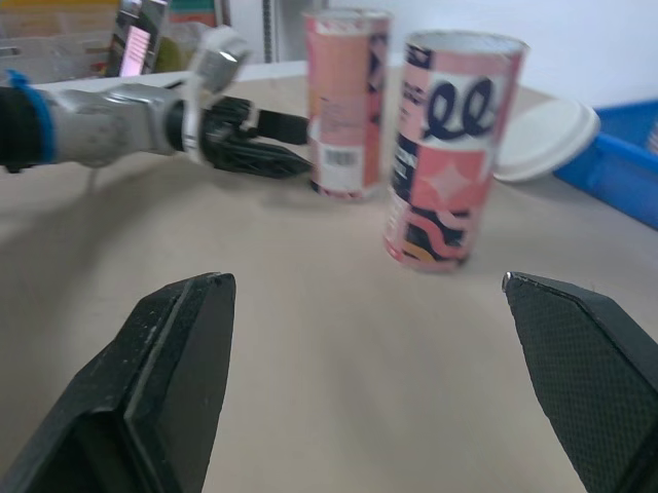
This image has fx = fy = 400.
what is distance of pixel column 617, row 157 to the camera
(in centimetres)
It's about 34.4 centimetres away.
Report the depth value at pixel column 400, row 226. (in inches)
About 10.7 inches.
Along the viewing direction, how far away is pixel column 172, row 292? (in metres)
The camera is 0.075 metres from pixel column 172, row 292.
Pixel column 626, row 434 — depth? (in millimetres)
Estimated at 60 millimetres.
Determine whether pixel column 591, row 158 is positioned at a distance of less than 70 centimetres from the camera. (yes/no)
Yes.
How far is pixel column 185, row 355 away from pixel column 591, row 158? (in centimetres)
That's roughly 41.0 centimetres.
